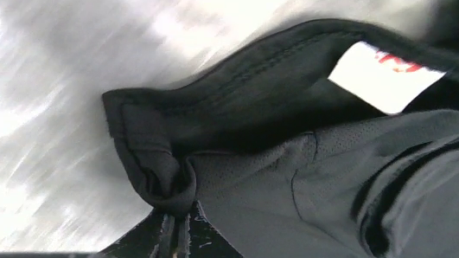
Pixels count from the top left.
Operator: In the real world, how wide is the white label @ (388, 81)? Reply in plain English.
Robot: Something like 2 centimetres.
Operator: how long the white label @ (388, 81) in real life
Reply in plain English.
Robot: Estimated 4 centimetres.
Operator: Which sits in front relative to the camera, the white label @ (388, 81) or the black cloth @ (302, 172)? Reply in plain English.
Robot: Going with the white label.
